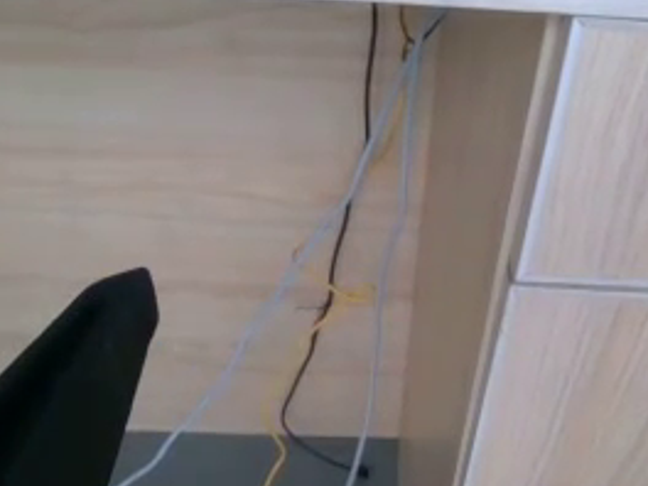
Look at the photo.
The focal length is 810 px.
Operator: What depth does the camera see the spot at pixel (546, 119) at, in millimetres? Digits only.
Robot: 323
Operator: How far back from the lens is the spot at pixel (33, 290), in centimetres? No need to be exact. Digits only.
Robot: 112
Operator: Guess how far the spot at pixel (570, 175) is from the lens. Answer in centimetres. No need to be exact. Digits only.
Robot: 34
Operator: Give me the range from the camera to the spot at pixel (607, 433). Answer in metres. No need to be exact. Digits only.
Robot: 0.47
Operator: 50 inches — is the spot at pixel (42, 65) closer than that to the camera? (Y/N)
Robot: Y
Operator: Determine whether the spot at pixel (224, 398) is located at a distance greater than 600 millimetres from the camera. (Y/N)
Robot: Y
